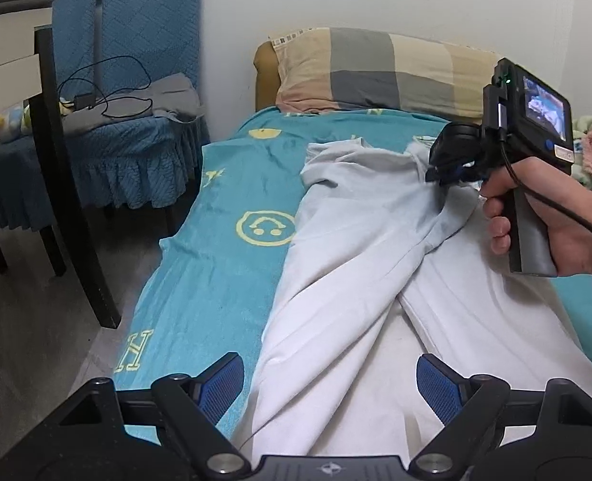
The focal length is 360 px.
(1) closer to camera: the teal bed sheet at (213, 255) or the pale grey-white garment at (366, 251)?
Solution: pale grey-white garment
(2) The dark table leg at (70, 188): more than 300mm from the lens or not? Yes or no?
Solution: yes
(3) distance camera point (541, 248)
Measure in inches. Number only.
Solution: 8.9
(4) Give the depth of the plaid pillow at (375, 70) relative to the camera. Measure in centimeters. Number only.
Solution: 85.0
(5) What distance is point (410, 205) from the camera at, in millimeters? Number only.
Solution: 362
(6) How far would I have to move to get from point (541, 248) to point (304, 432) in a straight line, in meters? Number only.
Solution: 0.215
